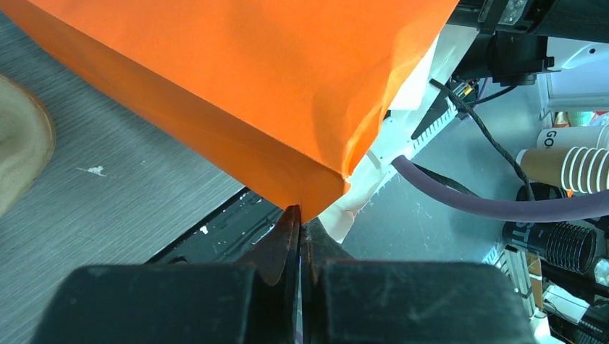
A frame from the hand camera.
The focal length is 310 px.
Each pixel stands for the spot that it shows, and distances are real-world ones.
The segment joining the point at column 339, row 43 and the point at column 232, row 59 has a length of 4 cm.
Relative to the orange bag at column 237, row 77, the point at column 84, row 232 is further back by 18 cm.
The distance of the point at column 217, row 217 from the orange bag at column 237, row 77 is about 26 cm.
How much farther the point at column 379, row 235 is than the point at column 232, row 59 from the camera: 38 cm.
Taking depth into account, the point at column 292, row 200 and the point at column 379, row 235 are 39 cm apart.
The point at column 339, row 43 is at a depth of 9 cm.
